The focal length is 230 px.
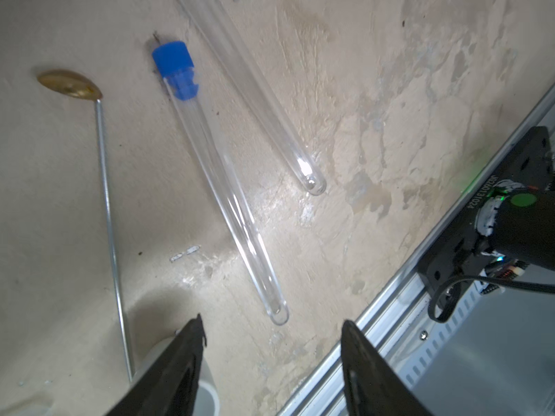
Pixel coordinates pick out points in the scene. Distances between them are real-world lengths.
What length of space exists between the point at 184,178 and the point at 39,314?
91 mm

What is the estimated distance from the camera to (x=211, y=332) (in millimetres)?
149

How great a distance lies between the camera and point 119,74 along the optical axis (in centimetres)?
10.2

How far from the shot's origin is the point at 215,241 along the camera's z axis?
13.7cm

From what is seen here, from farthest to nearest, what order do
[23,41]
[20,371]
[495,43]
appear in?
[495,43] > [20,371] > [23,41]

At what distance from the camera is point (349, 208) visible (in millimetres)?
173

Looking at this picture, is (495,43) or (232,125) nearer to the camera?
(232,125)

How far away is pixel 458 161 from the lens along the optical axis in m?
0.211

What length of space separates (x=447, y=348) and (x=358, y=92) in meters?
0.282

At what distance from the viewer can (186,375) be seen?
0.079 meters

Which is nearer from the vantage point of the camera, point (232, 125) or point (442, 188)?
point (232, 125)

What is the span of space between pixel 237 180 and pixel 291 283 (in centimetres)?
8.0

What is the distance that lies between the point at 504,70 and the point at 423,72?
104 millimetres

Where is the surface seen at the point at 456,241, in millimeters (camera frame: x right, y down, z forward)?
(165, 29, 221)

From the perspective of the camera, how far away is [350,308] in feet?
0.643

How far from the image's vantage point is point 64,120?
3.85 inches

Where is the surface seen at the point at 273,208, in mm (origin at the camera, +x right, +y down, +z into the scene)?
(-3, 0, 147)
